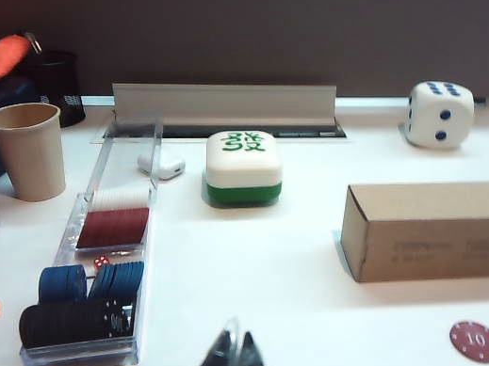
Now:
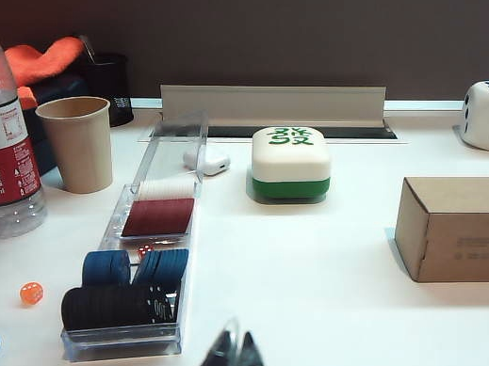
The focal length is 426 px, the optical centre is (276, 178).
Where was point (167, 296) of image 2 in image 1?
[123, 309]
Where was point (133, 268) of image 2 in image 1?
[89, 281]
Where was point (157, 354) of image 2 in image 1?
[115, 365]
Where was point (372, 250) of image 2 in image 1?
[320, 253]
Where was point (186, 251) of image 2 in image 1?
[141, 264]
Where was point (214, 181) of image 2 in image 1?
[169, 185]
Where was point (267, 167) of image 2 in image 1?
[221, 174]
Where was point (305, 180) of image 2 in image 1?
[258, 185]
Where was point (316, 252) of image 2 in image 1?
[267, 256]
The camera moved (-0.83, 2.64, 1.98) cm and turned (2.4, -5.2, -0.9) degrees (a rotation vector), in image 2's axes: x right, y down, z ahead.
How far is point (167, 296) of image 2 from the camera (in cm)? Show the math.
In image 1: (123, 309)
Lens distortion: small
Corrected for the turn = (123, 309) rotated by (-2.4, 5.2, 0.9) degrees = (162, 323)
Parallax in y = 323 − 296 = 27 px
Pixels from centre = 323 − 178 = 145 px
Depth = (focal length × move down − pixels from centre × move ahead) / parallax = (426 × 2.64 − 145 × 1.98) / 27 = (1124.64 − 287.1) / 27 = 837.54 / 27 = 31.0 cm
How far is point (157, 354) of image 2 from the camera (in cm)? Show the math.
In image 1: (115, 365)
Lens distortion: small
Corrected for the turn = (115, 365) rotated by (-2.4, 5.2, 0.9) degrees = (152, 378)
Parallax in y = 378 − 354 = 24 px
Pixels from centre = 378 − 178 = 200 px
Depth = (focal length × move down − pixels from centre × move ahead) / parallax = (426 × 2.64 − 200 × 1.98) / 24 = (1124.64 − 396) / 24 = 728.64 / 24 = 30.4 cm
